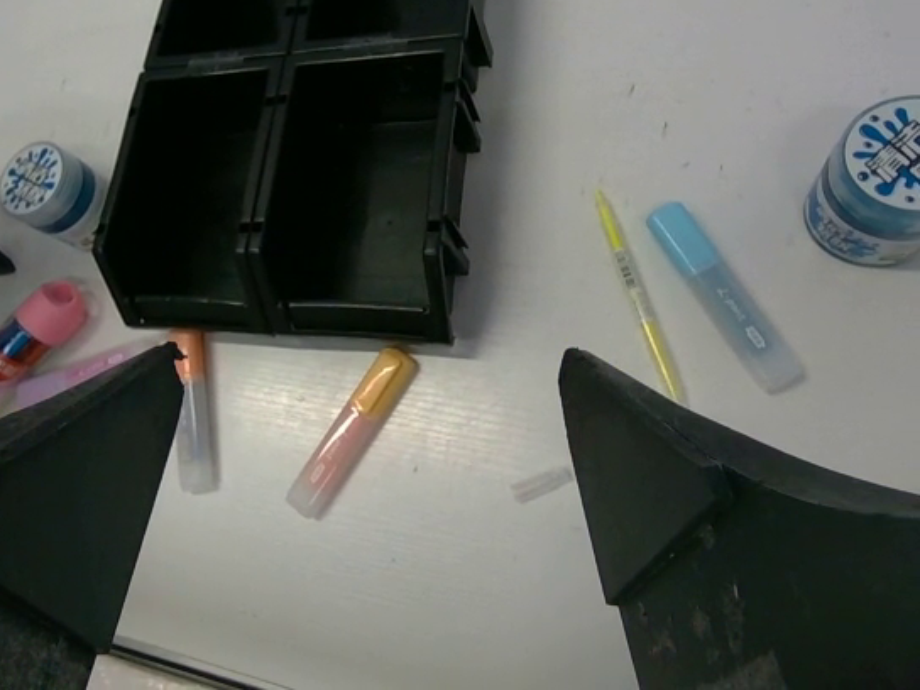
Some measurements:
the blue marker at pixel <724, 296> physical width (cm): 2.4
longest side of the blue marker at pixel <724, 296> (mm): 120
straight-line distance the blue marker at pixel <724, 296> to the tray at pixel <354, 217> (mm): 241
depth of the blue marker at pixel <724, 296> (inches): 14.5
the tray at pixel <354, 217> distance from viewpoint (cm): 46.9
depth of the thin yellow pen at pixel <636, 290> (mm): 392
